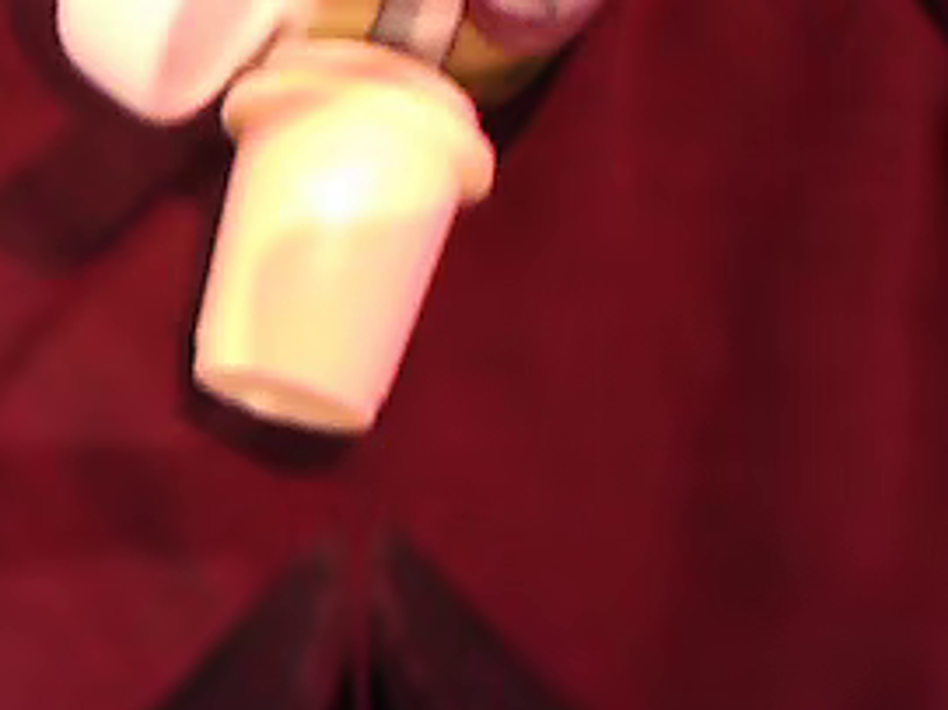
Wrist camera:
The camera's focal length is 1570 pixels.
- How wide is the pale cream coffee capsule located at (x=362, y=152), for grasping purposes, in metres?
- Maybe 0.029 m.
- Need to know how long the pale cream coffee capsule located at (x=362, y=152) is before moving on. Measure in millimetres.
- I make the pale cream coffee capsule located at (x=362, y=152) about 49 mm.
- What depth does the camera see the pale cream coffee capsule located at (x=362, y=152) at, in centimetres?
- Close to 20.0 cm.
